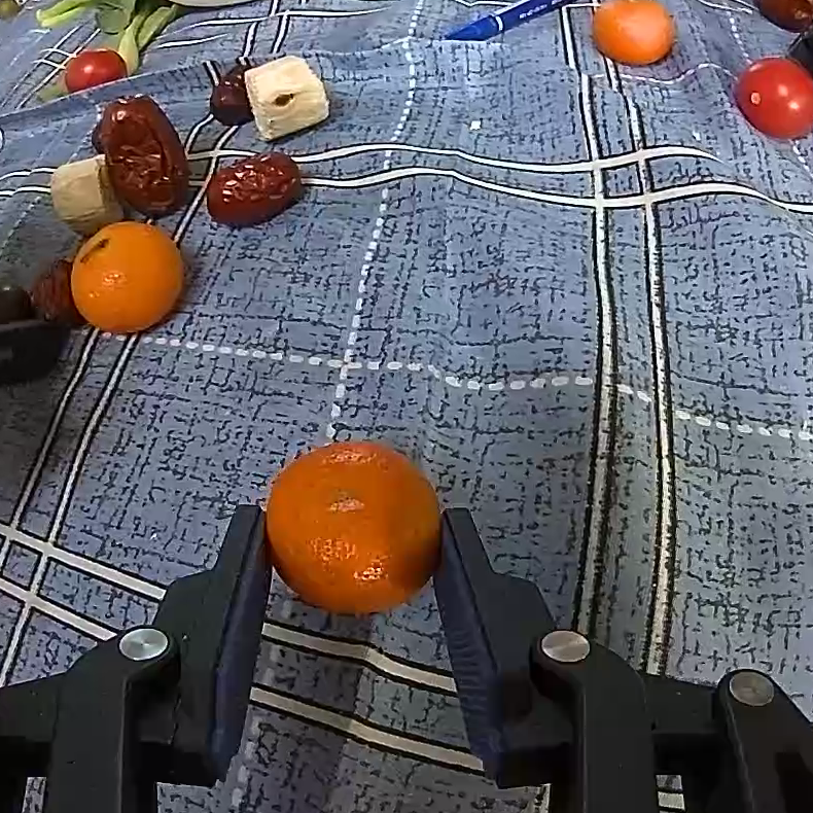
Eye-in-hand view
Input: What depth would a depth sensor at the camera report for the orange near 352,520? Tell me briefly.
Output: In this image, the depth of the orange near 352,520 is roughly 4.1 inches.
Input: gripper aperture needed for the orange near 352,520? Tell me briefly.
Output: The orange near 352,520 measures 1.2 inches across.
